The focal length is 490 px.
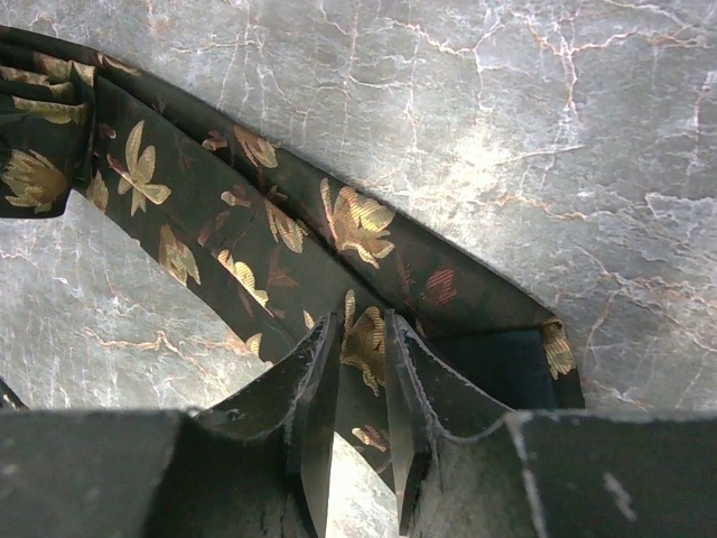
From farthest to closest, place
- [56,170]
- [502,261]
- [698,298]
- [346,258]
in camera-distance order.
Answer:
[56,170] → [346,258] → [502,261] → [698,298]

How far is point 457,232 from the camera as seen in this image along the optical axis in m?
0.144

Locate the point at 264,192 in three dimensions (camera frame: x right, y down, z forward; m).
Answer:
(-0.033, -0.028, 0.174)

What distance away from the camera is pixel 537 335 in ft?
0.435

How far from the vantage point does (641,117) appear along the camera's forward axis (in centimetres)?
11.7

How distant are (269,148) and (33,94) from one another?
0.315 feet

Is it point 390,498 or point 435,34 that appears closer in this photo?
point 435,34

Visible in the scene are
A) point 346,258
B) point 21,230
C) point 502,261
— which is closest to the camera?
point 502,261

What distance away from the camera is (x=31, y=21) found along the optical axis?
23.8 centimetres

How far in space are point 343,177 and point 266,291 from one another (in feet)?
0.163

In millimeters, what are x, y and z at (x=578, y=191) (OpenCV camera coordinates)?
(58, -20, 126)

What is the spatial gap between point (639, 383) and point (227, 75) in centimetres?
16.8

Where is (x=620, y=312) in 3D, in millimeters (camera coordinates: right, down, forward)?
(68, 11, 124)

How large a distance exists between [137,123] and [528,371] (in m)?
0.173

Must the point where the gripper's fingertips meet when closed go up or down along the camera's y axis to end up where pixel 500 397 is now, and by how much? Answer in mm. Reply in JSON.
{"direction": "down", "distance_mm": 20}

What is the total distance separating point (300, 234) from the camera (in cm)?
16.4

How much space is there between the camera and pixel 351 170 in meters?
0.159

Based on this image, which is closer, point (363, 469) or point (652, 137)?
point (652, 137)

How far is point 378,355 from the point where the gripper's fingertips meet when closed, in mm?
12

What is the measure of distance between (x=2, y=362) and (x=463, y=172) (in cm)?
30.9

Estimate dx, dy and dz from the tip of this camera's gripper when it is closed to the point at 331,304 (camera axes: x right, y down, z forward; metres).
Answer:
(-0.010, -0.006, 0.011)

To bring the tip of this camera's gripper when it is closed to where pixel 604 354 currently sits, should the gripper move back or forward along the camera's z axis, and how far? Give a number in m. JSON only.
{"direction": "back", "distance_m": 0.022}

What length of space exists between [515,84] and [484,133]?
0.015 m

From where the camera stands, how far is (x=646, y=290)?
0.121 metres

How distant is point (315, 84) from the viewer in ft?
0.531

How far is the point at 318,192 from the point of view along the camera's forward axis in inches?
6.38

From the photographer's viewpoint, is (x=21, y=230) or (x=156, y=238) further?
(x=21, y=230)
